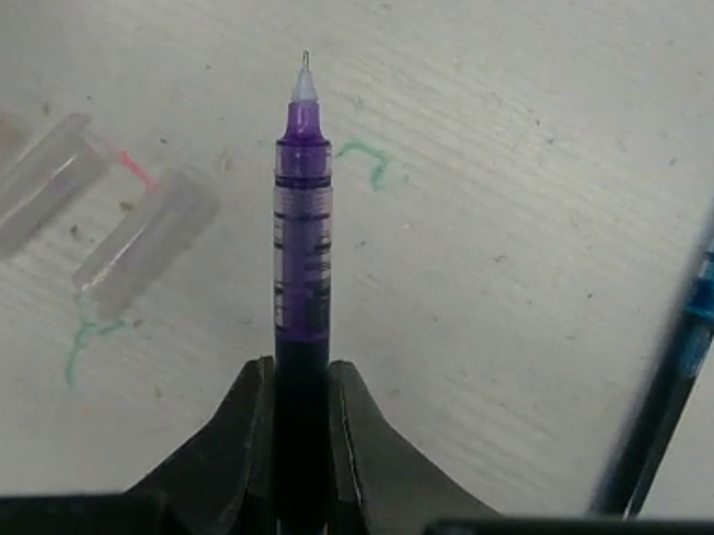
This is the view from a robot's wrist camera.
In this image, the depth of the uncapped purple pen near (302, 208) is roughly 12 cm.
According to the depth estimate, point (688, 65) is 20 cm from the camera.
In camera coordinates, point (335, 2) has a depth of 19 cm.
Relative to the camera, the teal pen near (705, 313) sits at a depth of 20 cm.
